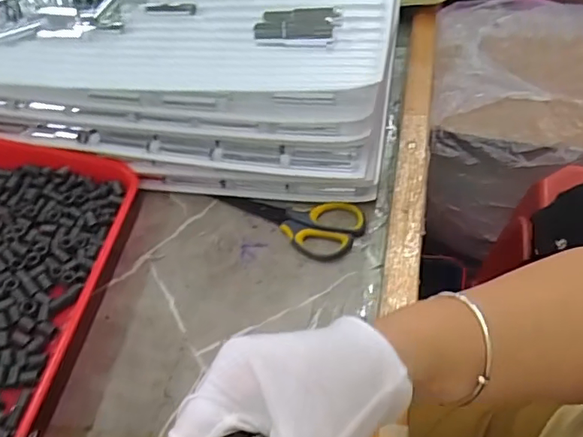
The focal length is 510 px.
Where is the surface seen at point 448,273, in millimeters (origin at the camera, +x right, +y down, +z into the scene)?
(353, 124, 1143)

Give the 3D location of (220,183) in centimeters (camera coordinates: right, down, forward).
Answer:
(-7.1, -3.5, 51.2)

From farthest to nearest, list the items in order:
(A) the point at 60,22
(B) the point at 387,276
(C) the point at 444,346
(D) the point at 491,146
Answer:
(D) the point at 491,146 → (A) the point at 60,22 → (B) the point at 387,276 → (C) the point at 444,346

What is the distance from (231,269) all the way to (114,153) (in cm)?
16.6

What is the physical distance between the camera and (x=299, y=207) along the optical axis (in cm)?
49.2

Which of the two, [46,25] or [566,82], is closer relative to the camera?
[46,25]

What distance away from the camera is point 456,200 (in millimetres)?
962

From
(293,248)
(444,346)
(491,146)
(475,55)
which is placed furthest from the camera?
(475,55)

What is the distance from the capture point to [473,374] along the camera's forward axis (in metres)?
0.270

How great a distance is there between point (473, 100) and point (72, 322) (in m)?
0.716

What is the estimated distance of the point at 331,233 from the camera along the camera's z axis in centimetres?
46.2

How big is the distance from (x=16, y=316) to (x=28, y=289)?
25mm

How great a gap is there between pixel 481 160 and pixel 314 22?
450mm

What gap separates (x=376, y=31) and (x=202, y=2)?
7.61 inches

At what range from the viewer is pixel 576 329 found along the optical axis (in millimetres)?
295

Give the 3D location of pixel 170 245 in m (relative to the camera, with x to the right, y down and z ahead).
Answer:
(-0.114, 0.025, 0.483)

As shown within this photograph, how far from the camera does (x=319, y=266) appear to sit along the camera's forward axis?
17.75 inches

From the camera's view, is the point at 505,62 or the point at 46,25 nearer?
the point at 46,25

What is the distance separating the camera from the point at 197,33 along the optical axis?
1.739 ft

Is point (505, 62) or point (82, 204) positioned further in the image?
point (505, 62)

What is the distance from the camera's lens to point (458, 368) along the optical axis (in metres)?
0.266

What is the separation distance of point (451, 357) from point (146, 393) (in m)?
0.246

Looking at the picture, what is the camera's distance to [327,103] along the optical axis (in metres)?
0.454
